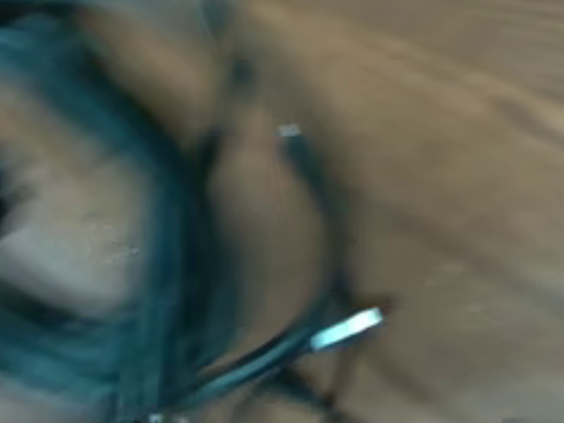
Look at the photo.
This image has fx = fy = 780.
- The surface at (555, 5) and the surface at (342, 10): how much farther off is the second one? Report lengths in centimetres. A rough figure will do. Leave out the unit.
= 8
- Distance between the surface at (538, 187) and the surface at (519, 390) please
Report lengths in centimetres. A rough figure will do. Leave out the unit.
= 9
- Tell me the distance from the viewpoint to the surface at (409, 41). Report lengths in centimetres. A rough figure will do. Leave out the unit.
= 38
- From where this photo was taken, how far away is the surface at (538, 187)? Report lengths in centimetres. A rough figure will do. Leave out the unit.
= 33
